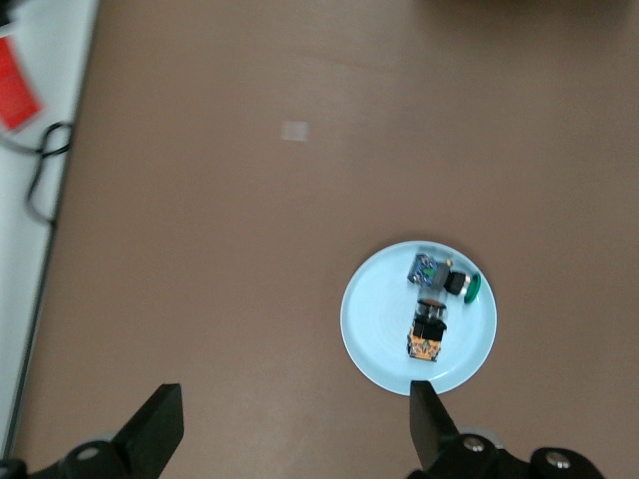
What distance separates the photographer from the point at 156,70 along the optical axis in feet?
1.586

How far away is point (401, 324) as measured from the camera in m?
0.466

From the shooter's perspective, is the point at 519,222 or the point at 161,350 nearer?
the point at 519,222

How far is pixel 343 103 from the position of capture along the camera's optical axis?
46.8 cm

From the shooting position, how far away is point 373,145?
0.467 m

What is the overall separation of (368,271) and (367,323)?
0.063m

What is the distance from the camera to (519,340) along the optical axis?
45.8 cm

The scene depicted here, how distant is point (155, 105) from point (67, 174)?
146 mm

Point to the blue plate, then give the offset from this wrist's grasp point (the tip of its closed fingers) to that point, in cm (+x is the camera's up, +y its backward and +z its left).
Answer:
[374,323], offset (-3.5, -30.4, -7.3)

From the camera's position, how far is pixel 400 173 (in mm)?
465

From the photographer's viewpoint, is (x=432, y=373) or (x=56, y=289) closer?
(x=432, y=373)

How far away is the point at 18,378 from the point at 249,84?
47.8 cm

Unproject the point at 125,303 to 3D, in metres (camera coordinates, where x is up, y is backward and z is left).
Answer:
(-0.076, -0.489, 0.251)

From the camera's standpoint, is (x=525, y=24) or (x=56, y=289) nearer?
(x=525, y=24)

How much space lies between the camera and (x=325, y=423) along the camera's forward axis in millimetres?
474

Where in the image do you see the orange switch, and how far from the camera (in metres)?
(429, 332), 0.437 metres

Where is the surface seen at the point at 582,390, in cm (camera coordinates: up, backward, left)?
(-17.4, -45.4, -30.8)

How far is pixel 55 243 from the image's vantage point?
0.494 meters

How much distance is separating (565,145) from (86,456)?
0.524 m
